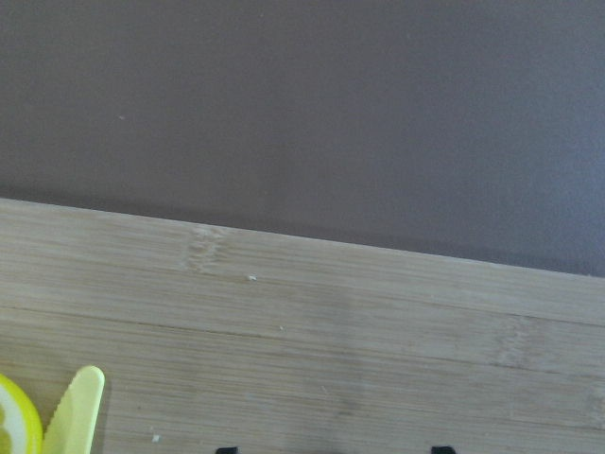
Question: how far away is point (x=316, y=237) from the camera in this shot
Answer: 19.9 centimeters

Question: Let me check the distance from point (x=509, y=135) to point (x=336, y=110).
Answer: 8.3 centimeters

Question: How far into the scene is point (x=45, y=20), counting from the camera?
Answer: 18.7 centimeters

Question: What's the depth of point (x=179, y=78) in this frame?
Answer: 19.1 centimeters

